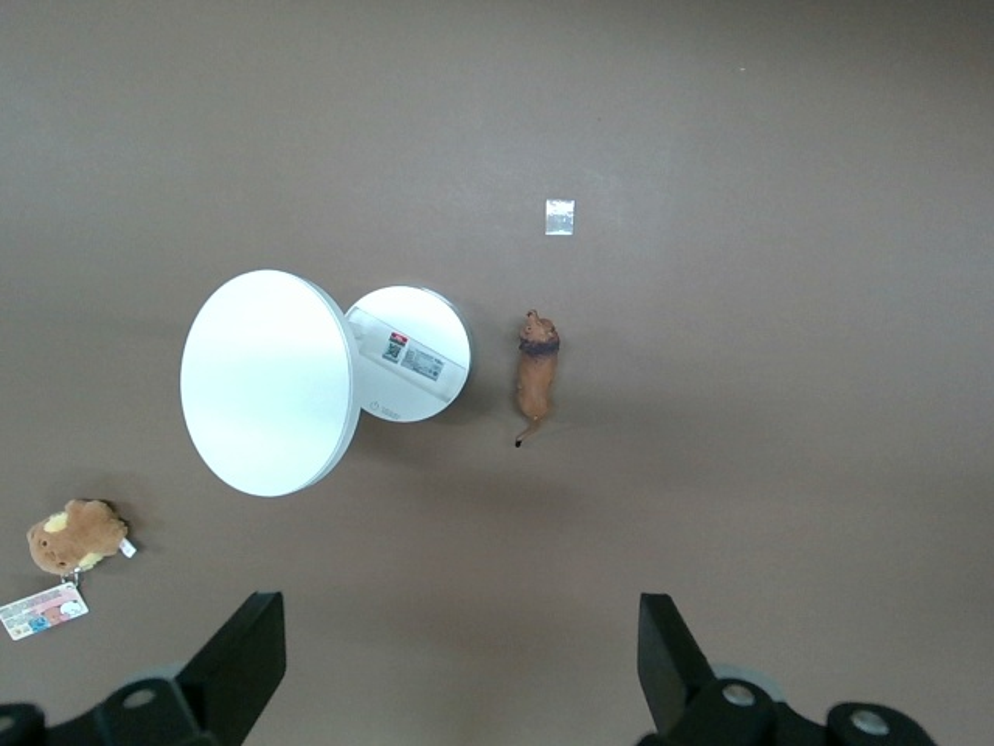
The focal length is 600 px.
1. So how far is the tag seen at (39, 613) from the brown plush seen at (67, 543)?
0.10 m.
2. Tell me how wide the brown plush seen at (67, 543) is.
0.06 m.
